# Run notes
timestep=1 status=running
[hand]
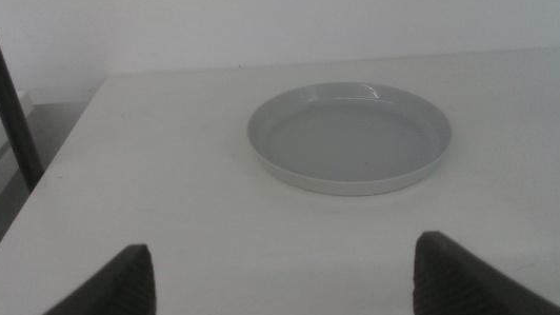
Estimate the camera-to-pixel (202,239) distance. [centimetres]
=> 35.5 cm
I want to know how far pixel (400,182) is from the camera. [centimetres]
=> 38.1 cm
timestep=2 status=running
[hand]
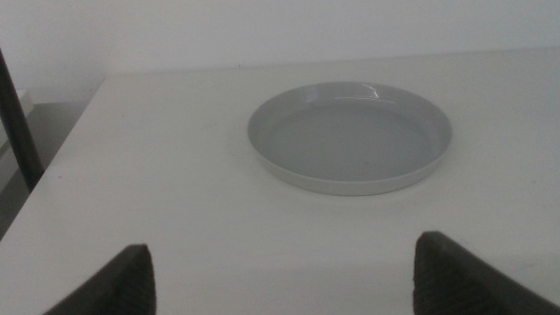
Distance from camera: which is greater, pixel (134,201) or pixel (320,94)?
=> pixel (320,94)
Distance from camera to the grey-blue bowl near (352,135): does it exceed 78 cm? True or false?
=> false
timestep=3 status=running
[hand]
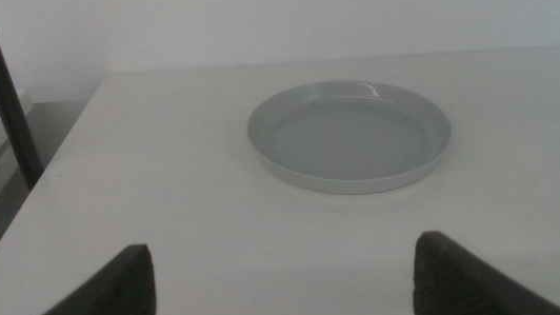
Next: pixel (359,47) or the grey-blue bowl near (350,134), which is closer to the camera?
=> the grey-blue bowl near (350,134)
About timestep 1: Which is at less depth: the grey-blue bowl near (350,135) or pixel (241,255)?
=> pixel (241,255)
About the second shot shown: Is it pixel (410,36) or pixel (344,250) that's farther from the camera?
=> pixel (410,36)
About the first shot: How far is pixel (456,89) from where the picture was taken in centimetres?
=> 54.9 cm
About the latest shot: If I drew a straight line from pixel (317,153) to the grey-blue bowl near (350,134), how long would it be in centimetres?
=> 4.6 cm
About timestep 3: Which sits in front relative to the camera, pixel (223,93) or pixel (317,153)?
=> pixel (317,153)
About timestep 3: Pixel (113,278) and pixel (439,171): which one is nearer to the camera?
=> pixel (113,278)
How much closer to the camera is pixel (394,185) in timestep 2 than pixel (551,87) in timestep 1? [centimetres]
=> 15.8 cm
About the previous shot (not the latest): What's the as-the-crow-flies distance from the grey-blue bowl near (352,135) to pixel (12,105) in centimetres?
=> 30.7 cm
